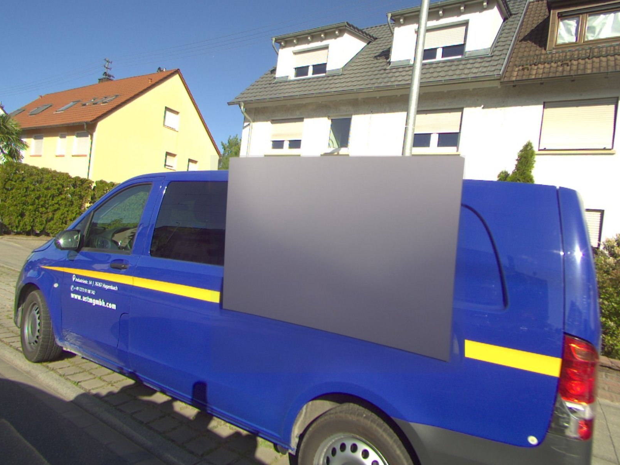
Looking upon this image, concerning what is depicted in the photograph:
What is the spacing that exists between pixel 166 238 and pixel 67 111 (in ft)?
92.9

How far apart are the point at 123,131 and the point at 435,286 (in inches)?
963

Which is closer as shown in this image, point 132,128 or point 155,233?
point 155,233

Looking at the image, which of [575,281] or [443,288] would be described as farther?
[443,288]

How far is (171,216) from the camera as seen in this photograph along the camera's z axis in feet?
9.37

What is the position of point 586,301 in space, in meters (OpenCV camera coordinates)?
(1.09, 0.26, 1.48)

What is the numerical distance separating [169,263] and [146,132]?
77.8 feet

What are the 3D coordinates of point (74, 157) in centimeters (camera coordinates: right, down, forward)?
(-1373, -423, 2268)

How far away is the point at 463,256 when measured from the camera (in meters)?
1.73

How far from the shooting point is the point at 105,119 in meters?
21.7

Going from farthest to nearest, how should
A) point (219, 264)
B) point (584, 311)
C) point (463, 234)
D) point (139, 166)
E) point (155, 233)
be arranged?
point (139, 166) > point (155, 233) > point (219, 264) > point (463, 234) > point (584, 311)

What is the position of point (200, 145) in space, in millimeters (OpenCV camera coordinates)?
(-7723, -5887, 27254)

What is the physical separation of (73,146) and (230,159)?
1606 inches

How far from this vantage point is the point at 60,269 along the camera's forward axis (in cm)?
346

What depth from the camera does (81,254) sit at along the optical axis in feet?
10.8

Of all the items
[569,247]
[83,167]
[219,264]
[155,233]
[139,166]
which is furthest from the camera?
[139,166]

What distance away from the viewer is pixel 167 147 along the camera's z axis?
82.3 ft

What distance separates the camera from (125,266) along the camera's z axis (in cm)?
289

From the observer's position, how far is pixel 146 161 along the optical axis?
2394cm

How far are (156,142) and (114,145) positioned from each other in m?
2.75

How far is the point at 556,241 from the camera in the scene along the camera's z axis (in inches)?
62.1

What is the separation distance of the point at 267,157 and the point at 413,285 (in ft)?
44.4

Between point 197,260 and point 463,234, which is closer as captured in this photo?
point 463,234
